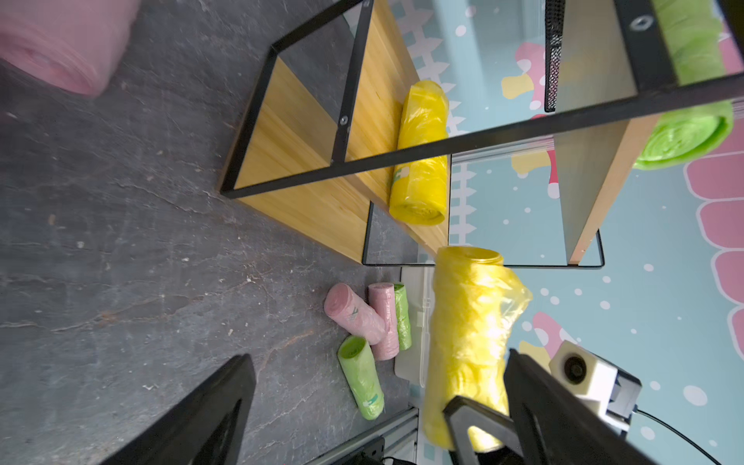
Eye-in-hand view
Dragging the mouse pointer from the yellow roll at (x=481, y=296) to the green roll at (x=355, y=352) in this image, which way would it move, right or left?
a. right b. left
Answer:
b.
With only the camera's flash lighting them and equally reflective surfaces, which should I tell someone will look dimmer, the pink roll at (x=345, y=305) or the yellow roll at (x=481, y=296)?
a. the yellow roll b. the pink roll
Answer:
b.
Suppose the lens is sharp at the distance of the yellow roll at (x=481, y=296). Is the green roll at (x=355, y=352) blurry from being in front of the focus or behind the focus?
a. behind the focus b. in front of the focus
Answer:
a.
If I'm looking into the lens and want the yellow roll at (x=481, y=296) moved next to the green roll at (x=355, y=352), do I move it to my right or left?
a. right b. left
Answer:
a.
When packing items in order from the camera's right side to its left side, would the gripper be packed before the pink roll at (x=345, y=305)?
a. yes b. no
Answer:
a.
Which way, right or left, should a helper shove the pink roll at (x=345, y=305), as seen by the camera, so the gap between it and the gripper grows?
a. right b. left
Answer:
b.
